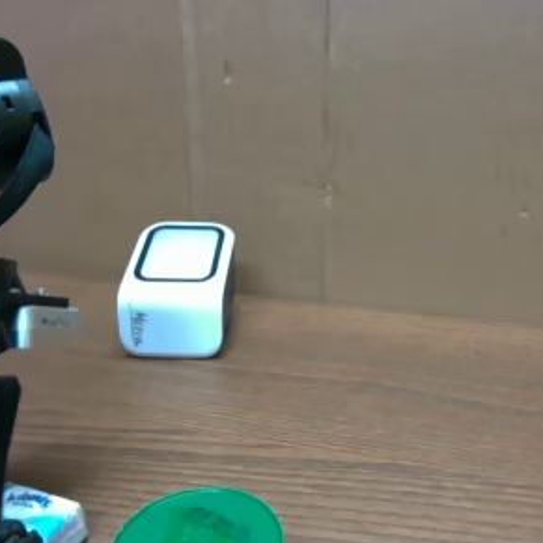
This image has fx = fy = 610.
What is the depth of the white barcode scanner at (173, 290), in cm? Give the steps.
Real size ≈ 9.3 cm
Opposite edges: (120, 290), (232, 290)
Size in pixels = 232 - 120 = 112 px
Distance = focal length * real size / size in pixels = 610 * 9.3 / 112 = 50.7 cm
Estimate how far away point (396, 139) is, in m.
0.573
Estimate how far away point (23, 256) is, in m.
0.721
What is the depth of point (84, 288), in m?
0.669
